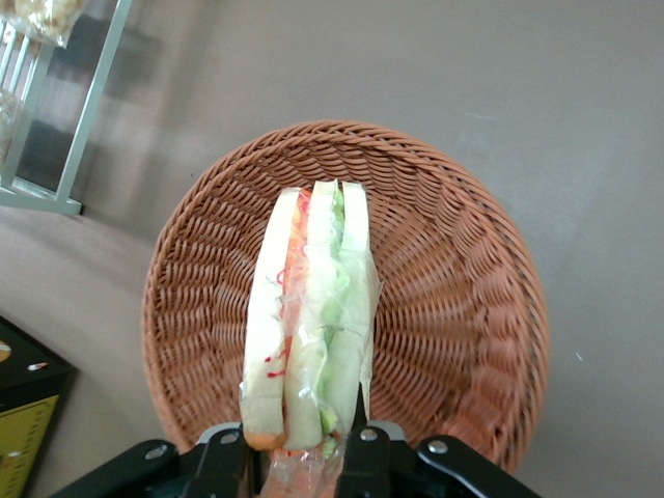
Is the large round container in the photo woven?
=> Yes, the round container has a woven wicker texture.
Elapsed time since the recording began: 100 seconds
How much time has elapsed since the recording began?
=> 100 seconds
Estimate depth: the sandwich at <308, 322>. Report lengths in inches. No need to be exact. Leave out the unit.
=> 5
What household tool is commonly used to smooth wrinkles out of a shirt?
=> A clothes iron
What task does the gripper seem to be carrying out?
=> It seems to be moving a wrapped sandwich into or out of a wicker basket.
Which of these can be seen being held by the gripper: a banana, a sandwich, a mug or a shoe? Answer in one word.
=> Sandwich
